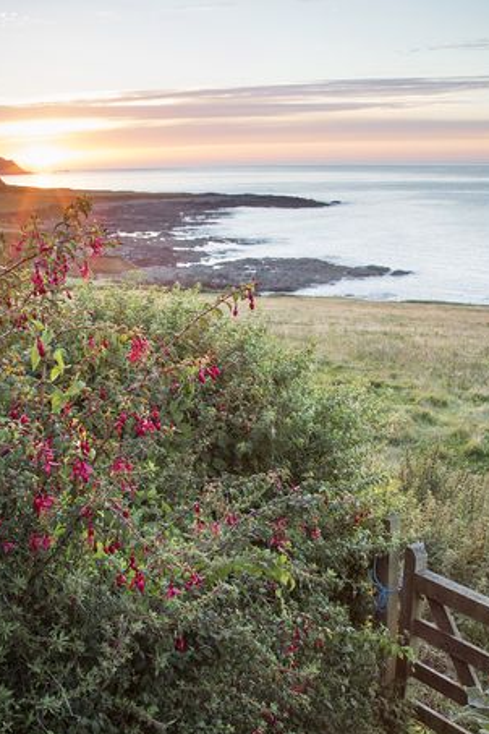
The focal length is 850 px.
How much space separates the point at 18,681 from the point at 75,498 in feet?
2.35

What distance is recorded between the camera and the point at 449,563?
30.0 feet

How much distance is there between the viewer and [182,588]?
3.41 meters

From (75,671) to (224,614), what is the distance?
74 cm

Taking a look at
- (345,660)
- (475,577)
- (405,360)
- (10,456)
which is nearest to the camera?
(10,456)

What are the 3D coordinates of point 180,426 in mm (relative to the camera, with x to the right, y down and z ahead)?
(-417, 396, 5594)

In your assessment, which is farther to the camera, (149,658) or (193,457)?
(193,457)

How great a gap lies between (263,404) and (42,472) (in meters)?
3.14

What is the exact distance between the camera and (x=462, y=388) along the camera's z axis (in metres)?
23.2

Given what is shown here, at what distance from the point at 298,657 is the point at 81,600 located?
1985 millimetres

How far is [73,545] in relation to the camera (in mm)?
3392

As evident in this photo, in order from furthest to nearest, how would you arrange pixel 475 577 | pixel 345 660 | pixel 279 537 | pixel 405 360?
1. pixel 405 360
2. pixel 475 577
3. pixel 345 660
4. pixel 279 537

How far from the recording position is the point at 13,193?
29.4 metres

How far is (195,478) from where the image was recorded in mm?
5217

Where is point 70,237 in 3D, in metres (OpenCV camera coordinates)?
(-0.84, -0.62, 4.23)

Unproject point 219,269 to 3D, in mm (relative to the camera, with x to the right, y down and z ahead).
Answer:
(-1963, -7749, 69197)

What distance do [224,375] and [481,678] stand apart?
3.36 meters

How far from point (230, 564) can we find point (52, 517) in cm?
90

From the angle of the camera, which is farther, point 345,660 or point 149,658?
point 345,660

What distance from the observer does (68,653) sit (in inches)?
128

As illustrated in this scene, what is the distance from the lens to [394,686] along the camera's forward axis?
6.19 meters

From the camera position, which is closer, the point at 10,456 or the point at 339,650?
the point at 10,456

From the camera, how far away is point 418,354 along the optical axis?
95.0 feet
